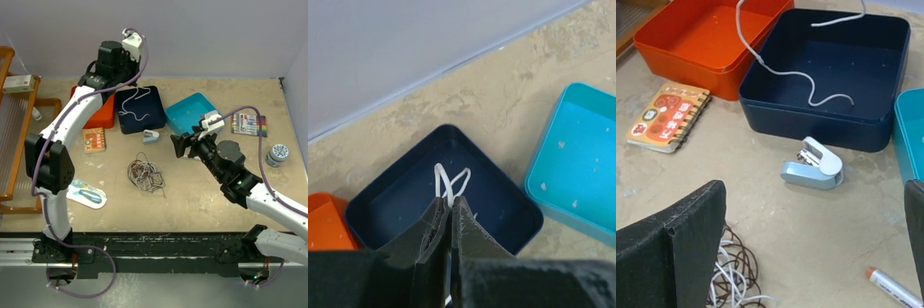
Input: how far the orange tray seen at <684, 69> from the point at <747, 226>
Give it in cm.
Output: 24.7
Input: Estimate the camera's range to the orange tray seen at <684, 69>. Give it in cm.
Output: 52.7
Input: What is the depth value of the navy tray seen at <825, 123>? Give it in cm.
Output: 41.3
Input: For the point at <720, 154> and the point at <747, 226>, whose distance to the camera is larger?
Output: point at <720, 154>
Input: How far off is the point at <806, 139> from whoever took this picture? Give it in cm.
Output: 42.7
Input: From this vantage point, how far off is the point at <813, 132>? Give it in cm.
Output: 43.6
Input: Measure the straight-line distance from the navy tray seen at <825, 123> to the point at <806, 139>. Give it in cm.
Output: 3.1
